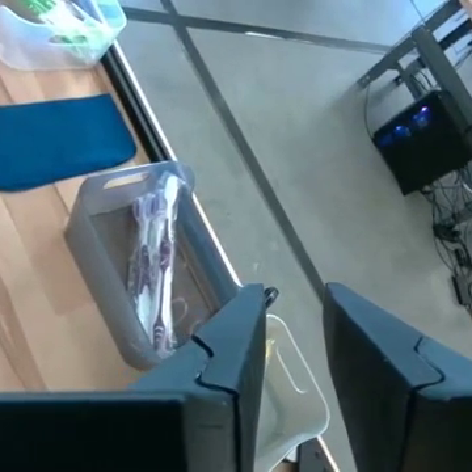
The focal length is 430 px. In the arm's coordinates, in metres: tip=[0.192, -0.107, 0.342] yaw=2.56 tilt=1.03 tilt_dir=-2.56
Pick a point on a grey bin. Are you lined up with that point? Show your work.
Grey bin: pixel (108, 283)
Going straight down, the gripper lands at: (42, 434)
Error right in the picture ≈ 0.021 m
Error up in the picture ≈ 0.134 m
Picture right, in the arm's axes = (cos(yaw), sin(yaw)) = (cos(2.56), sin(2.56)) = (-0.836, 0.549)
Picture up, in the arm's axes = (-sin(yaw), cos(yaw)) = (-0.549, -0.836)
Move = error right × picture right + error up × picture up = 0.021 × (-0.836, 0.549) + 0.134 × (-0.549, -0.836) = (-0.091, -0.100) m
Goal = tip + move = (0.192, -0.107) + (-0.091, -0.100) = (0.101, -0.207) m
Distance to move = √((-0.091)² + (-0.100)²) = 0.135 m
Lined up (within 0.02 m)? 0.135 ≥ 0.02, so no
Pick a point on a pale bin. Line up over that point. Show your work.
Pale bin: pixel (285, 392)
Going straight down, the gripper lands at: (42, 434)
Error right in the picture ≈ 0.242 m
Error up in the picture ≈ 0.058 m
Picture right, in the arm's axes = (cos(yaw), sin(yaw)) = (cos(2.56), sin(2.56)) = (-0.836, 0.549)
Picture up, in the arm's axes = (-sin(yaw), cos(yaw)) = (-0.549, -0.836)
Move = error right × picture right + error up × picture up = 0.242 × (-0.836, 0.549) + 0.058 × (-0.549, -0.836) = (-0.234, 0.084) m
Goal = tip + move = (0.192, -0.107) + (-0.234, 0.084) = (-0.042, -0.023) m
Distance to move = √((-0.234)² + 0.084²) = 0.249 m
Lined up before the move (within 0.02 m)? 0.249 ≥ 0.02, so no
